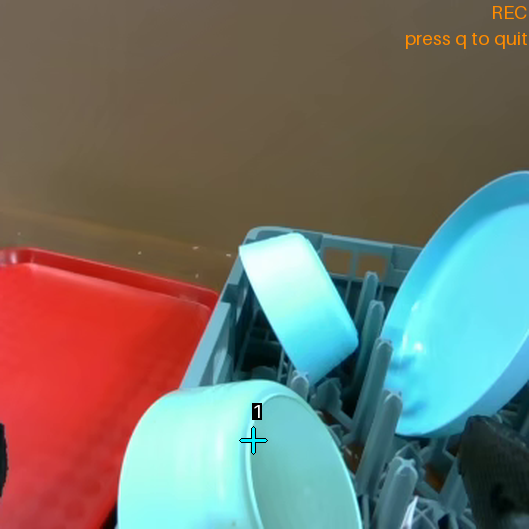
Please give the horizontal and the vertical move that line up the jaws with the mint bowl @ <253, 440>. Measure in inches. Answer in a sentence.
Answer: Adjust 0.3 in right and 2.4 in down.
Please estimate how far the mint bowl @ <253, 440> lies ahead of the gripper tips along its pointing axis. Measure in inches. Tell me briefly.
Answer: Looks like 2.4 in.
